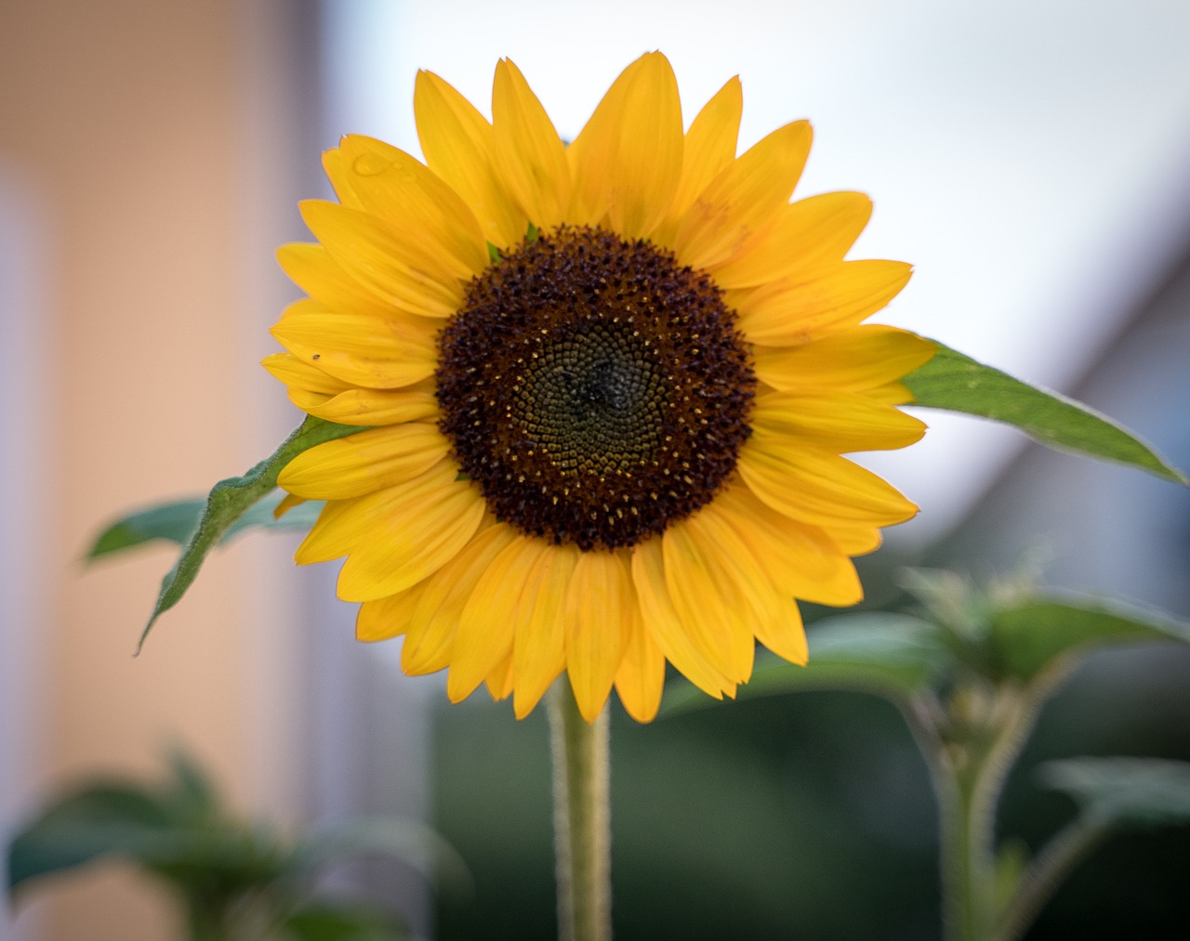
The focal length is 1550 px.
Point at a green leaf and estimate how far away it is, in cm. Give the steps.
Location: (845, 661)
Opposite edges: (667, 698), (943, 643)
Span in the image = √((943 - 667)² + (698 - 643)²) = 281 px
Actual span ≈ 7.7 cm
Depth = focal length · actual span / span in the image = 1550 · 7.7 / 281 = 42.5 cm
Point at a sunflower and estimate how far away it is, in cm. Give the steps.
Location: (593, 390)
Opposite edges: (369, 138), (802, 661)
Span in the image = √((802 - 369)² + (661 - 138)²) = 679 px
Actual span ≈ 14.6 cm
Depth = focal length · actual span / span in the image = 1550 · 14.6 / 679 = 33.3 cm
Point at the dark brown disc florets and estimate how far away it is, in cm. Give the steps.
Location: (594, 388)
Opposite edges: (496, 262), (689, 514)
Span in the image = √((689 - 496)² + (514 - 262)²) = 317 px
Actual span ≈ 7.0 cm
Depth = focal length · actual span / span in the image = 1550 · 7.0 / 317 = 34.2 cm
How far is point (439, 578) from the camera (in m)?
0.34
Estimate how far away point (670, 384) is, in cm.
34.7
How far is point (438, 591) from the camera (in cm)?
33.5
